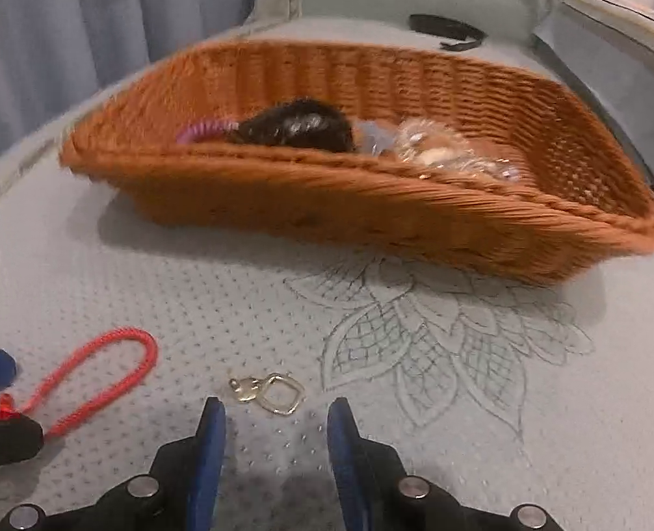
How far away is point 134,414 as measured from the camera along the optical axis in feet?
0.43

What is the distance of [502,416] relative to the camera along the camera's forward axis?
0.14 metres

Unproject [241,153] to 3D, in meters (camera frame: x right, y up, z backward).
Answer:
(-0.031, 0.042, -0.144)

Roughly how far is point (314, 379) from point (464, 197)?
8.4 cm

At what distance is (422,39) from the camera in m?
0.68

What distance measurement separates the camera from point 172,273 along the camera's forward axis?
184 mm

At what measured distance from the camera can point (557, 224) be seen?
126 mm

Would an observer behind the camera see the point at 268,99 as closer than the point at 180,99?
No

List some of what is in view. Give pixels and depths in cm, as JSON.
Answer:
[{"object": "bed", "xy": [573, 446], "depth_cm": 12.6}, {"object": "gold earrings", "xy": [266, 392], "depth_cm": 13.9}]

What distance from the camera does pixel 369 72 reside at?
273 mm

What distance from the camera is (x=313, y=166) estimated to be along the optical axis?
0.14 meters

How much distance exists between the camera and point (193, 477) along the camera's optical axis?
7.5cm

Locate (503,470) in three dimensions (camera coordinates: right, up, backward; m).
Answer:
(0.066, -0.070, -0.120)

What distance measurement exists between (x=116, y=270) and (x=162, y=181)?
0.191ft

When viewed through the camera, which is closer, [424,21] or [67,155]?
[67,155]

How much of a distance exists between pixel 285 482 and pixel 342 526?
2.4 cm

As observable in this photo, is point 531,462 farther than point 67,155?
No

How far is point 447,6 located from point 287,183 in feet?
3.29
